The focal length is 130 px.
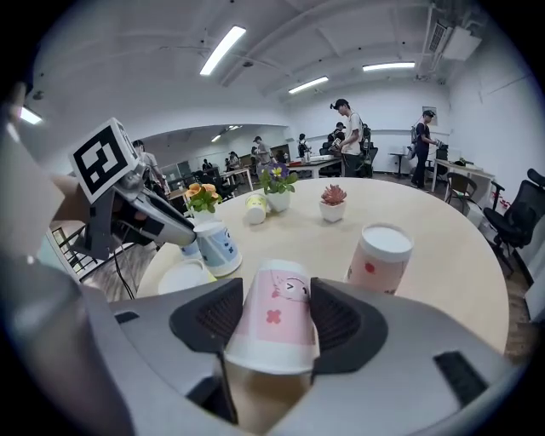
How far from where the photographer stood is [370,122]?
115.40 inches

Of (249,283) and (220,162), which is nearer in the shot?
(249,283)

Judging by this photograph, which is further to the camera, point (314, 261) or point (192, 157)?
point (192, 157)

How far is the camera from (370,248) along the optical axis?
9.8 centimetres

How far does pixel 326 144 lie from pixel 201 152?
170.01 inches

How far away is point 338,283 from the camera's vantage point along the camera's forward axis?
0.288 ft

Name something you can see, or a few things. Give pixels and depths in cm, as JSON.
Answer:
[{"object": "pink paper cup", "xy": [276, 298], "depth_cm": 9.8}]

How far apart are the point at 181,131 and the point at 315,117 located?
4362 millimetres

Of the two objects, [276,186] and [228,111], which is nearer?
[276,186]

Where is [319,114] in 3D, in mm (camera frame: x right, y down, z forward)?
(1561, -3673, 3794)

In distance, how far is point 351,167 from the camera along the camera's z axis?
1.771 metres

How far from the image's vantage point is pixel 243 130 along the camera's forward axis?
4.686 meters

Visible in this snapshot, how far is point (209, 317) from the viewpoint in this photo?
6.4cm

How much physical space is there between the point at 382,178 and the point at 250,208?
171.35 inches

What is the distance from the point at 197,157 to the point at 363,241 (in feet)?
17.904

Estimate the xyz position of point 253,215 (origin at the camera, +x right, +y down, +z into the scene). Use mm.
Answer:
(-63, -2, 346)

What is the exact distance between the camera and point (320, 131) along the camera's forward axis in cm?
409.7

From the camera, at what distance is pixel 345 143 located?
1.690 meters
